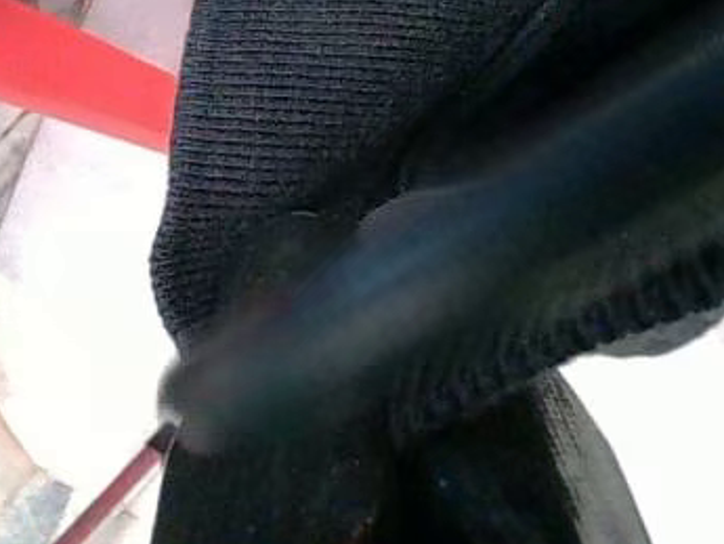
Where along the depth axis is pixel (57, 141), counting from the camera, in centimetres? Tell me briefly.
Pixel (57, 141) is at a depth of 76.2 centimetres.
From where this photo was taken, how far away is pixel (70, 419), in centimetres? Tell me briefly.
From the viewpoint of this photo, pixel (70, 419) is 78.4 centimetres away.
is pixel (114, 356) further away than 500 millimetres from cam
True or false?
true
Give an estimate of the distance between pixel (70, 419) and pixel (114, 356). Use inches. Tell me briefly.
As the crow flies, pixel (70, 419) to pixel (114, 356) is 3.1 inches.
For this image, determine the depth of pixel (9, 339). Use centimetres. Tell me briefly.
The estimated depth of pixel (9, 339) from the camera is 79.5 centimetres.
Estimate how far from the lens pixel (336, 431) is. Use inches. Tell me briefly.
The distance between the lens and pixel (336, 431) is 2.5 inches.
